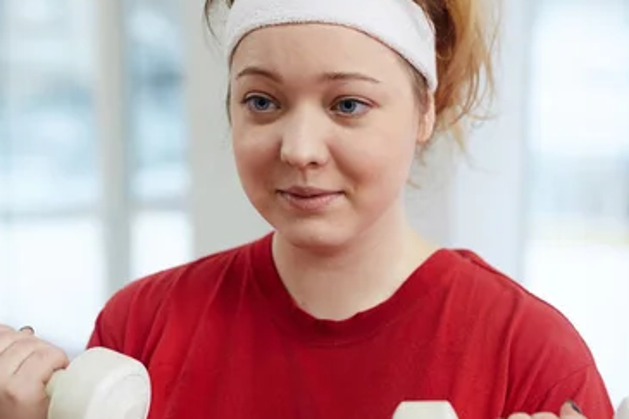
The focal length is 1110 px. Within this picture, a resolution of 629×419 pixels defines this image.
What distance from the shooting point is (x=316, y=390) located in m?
1.06

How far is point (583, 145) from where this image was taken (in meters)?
2.61

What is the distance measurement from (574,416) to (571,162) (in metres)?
1.79

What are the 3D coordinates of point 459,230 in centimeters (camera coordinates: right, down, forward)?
(26, 4, 202)

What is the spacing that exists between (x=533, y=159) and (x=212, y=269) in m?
1.58

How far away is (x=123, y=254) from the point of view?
321 cm

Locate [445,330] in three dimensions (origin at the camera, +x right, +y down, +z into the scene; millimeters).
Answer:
(124, 114, 1055)

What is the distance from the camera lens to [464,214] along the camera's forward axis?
2013 mm

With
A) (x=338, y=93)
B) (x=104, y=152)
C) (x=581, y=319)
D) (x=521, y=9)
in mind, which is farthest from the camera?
(x=104, y=152)

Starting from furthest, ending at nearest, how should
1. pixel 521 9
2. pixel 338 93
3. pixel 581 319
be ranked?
pixel 581 319
pixel 521 9
pixel 338 93

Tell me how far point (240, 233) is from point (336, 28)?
1257 millimetres

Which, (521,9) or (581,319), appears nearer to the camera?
(521,9)

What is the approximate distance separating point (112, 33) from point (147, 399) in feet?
7.37

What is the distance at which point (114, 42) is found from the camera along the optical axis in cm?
312

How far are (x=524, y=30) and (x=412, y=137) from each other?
44.0 inches

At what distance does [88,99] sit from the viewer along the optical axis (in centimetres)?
327

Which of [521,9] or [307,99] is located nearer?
[307,99]

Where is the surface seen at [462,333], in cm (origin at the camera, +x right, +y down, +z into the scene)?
(14, 12, 105)

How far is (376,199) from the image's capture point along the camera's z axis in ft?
3.37

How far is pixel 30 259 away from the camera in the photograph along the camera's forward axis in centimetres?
339

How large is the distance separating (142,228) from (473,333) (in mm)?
2262

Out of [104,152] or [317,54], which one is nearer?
[317,54]

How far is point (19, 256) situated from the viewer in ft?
11.0
